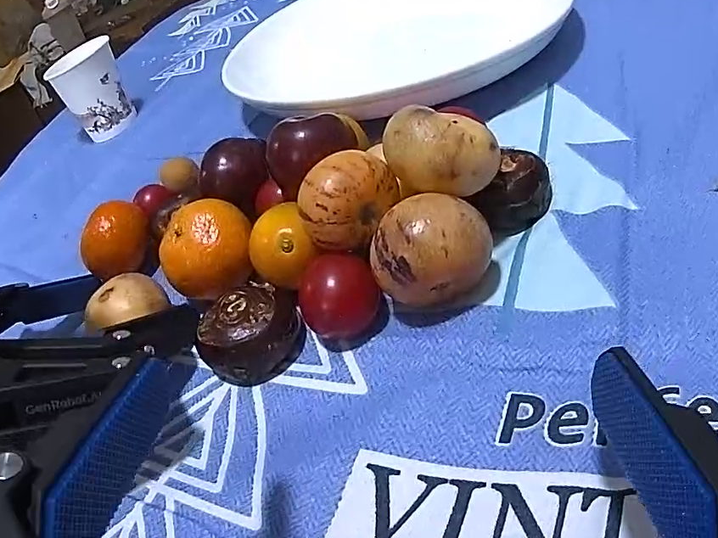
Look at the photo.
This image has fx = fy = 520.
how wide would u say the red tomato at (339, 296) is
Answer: 3.0 centimetres wide.
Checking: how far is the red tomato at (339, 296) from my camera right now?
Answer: The camera is 18.7 centimetres from the red tomato at (339, 296).
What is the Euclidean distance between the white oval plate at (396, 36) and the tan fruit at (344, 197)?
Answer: ~24.0 centimetres
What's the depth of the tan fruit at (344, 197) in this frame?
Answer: Depth: 18.7 centimetres.
